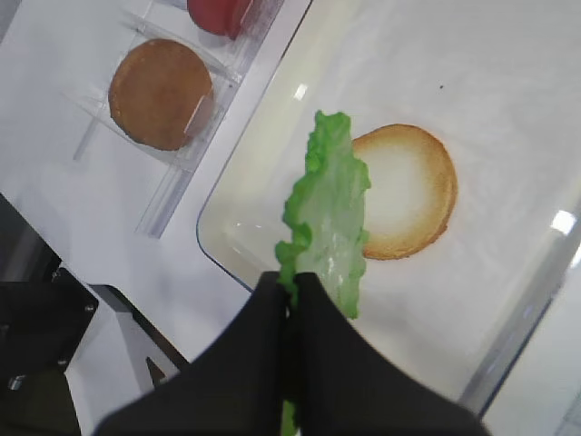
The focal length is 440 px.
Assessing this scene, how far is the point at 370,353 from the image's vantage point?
7.8 cm

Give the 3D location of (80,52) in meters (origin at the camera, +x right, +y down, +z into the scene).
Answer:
(-0.267, -0.191, 0.561)

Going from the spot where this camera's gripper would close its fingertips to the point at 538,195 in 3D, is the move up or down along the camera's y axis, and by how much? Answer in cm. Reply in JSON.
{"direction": "up", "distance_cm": 3.0}

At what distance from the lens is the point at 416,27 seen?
33.9 centimetres

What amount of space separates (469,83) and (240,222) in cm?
21.2

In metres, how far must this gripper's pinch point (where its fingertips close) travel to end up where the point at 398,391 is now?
0.06

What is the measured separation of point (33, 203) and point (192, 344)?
1.012ft

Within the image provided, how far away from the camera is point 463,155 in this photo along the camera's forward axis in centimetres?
30.4

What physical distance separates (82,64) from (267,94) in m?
0.31

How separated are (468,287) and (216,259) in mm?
193

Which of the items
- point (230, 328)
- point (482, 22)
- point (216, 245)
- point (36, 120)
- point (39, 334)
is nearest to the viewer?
point (230, 328)

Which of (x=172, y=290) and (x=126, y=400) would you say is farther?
(x=126, y=400)

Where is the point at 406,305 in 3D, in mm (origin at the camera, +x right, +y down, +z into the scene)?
(78, 70, 305)

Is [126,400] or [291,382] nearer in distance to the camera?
[291,382]

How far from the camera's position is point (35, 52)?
615mm

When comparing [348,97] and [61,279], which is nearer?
[348,97]

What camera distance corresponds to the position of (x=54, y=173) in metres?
0.54

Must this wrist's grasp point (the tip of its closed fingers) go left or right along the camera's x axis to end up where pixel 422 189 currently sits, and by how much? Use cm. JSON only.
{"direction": "right", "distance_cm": 8.7}

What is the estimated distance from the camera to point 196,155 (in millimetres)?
428

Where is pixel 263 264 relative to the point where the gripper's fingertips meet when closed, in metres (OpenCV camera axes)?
(-0.024, 0.025, 0.246)

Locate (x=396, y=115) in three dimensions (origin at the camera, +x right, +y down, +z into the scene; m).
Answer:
(0.077, -0.066, 0.333)

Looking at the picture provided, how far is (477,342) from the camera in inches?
11.03

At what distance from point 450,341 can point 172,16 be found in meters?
0.42

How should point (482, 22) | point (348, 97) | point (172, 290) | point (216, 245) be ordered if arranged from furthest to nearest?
point (172, 290), point (216, 245), point (348, 97), point (482, 22)

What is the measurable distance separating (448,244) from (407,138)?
0.08m

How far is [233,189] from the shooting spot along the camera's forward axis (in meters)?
0.39

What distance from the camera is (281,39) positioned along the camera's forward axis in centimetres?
40.7
